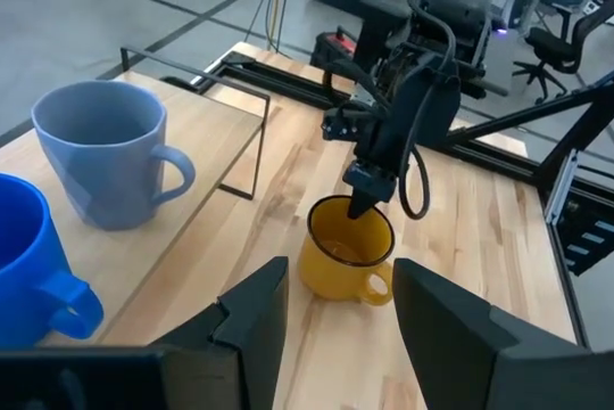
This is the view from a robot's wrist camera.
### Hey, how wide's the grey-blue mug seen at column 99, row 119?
3.2 inches

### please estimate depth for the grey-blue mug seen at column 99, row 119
11.5 inches

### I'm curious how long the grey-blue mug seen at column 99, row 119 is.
4.9 inches

